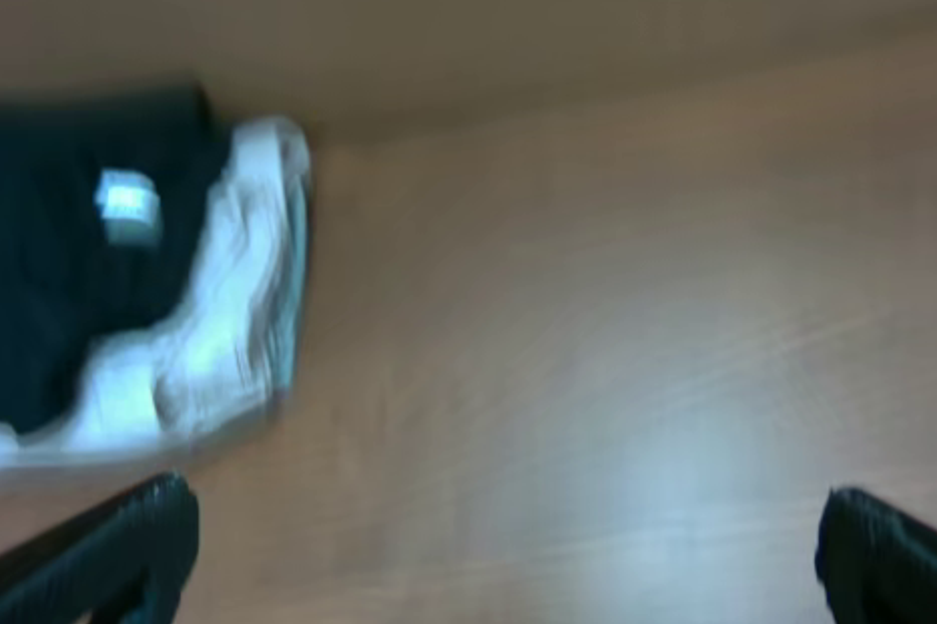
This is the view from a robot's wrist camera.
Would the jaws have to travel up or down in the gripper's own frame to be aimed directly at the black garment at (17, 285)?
You'd move down.
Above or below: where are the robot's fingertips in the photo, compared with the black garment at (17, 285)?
The robot's fingertips appear below the black garment at (17, 285) in the photo.
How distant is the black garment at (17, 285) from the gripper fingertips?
43.2 centimeters in a straight line.
